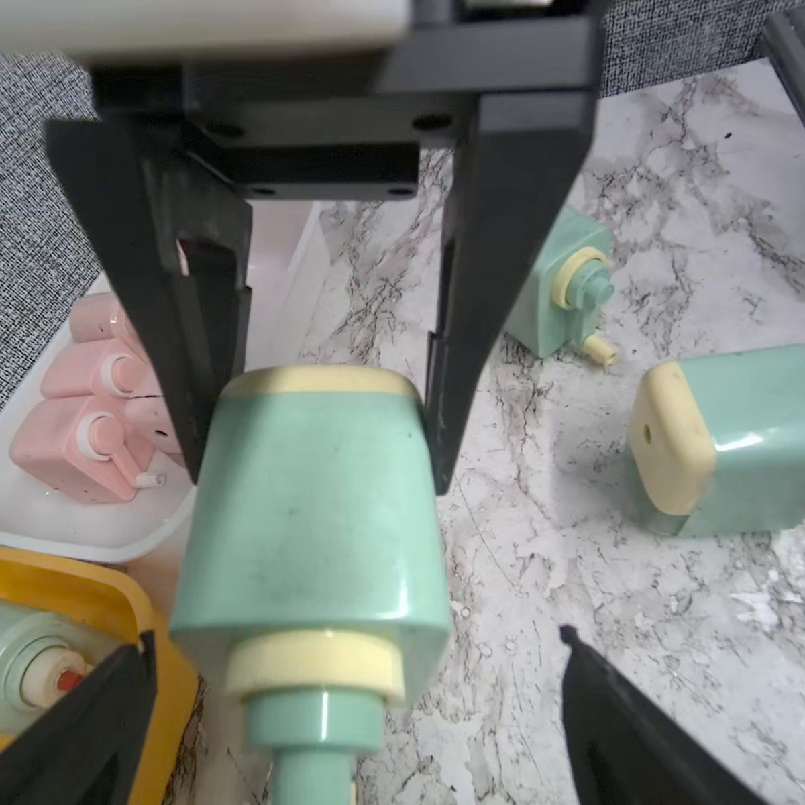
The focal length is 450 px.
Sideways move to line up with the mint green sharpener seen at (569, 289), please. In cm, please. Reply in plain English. Lining my fingers up with the mint green sharpener seen at (569, 289) takes a sideways move of 13.4 cm to the right.
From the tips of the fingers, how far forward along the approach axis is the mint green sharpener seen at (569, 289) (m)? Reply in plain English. Measured along the approach axis, the fingertips are short of the mint green sharpener seen at (569, 289) by 0.206 m.
